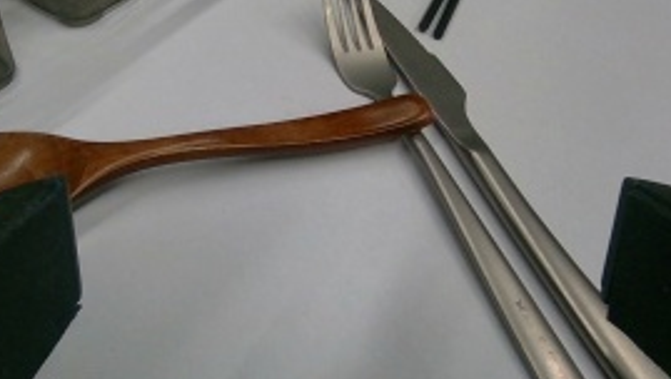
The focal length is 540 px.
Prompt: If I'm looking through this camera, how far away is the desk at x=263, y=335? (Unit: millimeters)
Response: 150

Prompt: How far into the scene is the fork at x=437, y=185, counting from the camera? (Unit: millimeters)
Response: 187

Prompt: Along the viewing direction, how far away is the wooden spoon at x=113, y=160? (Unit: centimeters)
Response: 16.3

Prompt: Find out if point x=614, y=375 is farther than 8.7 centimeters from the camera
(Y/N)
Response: Y

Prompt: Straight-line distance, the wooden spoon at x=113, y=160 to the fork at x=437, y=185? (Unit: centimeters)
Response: 10.6

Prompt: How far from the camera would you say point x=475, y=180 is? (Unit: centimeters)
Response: 19.4

